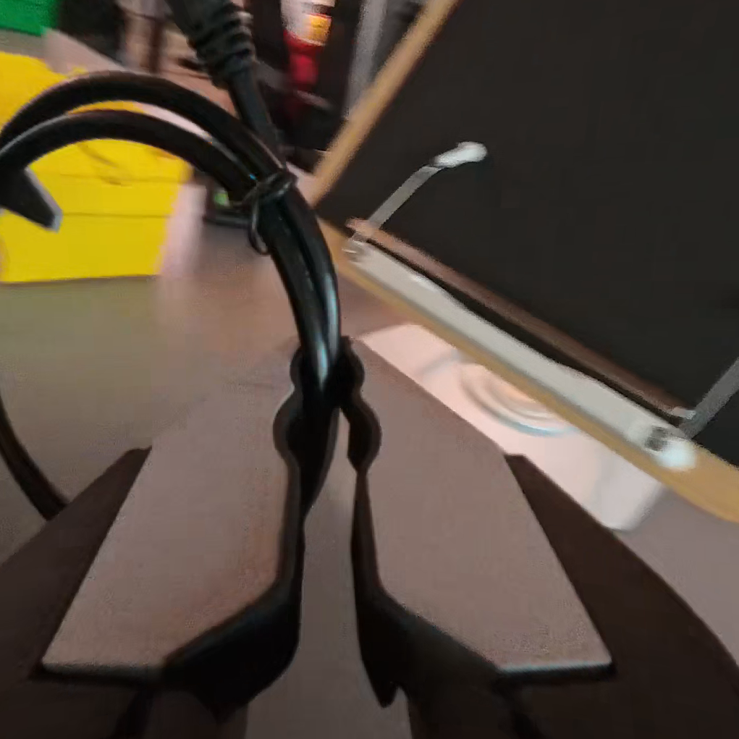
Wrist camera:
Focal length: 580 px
[INFO] depth reading for the yellow bin near (85, 220): 15.0 inches
[INFO] distance from the surface at (358, 665) to the yellow bin near (85, 220): 12.8 inches
[INFO] estimated depth of the surface at (487, 18): 15.0 inches
[INFO] direct distance the surface at (446, 721)–the surface at (666, 671): 1.0 inches
[INFO] range to the surface at (666, 671): 2.6 inches
[INFO] distance camera to the surface at (625, 9): 13.9 inches
[INFO] the surface at (358, 665)-the surface at (446, 721) closer to camera: the surface at (446, 721)
